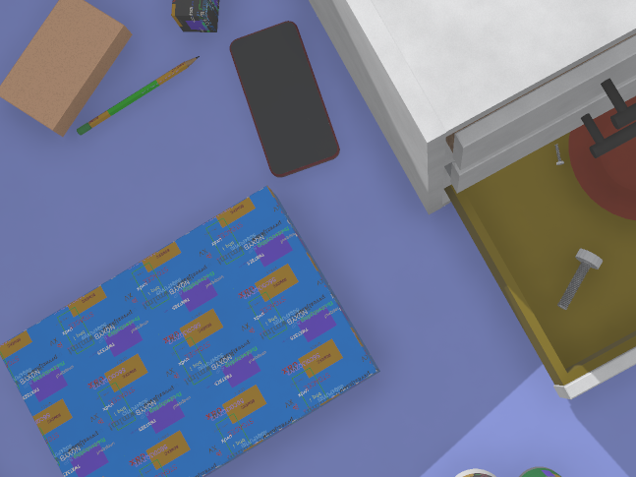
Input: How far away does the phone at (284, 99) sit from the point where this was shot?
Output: 95.9 centimeters
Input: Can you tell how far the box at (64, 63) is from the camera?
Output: 97.0 centimeters
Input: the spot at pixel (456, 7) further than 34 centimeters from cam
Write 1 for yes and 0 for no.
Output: 1
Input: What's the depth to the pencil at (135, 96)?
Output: 97.9 centimeters
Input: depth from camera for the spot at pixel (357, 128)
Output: 95.5 centimeters
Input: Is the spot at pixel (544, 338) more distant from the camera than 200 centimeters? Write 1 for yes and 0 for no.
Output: 0
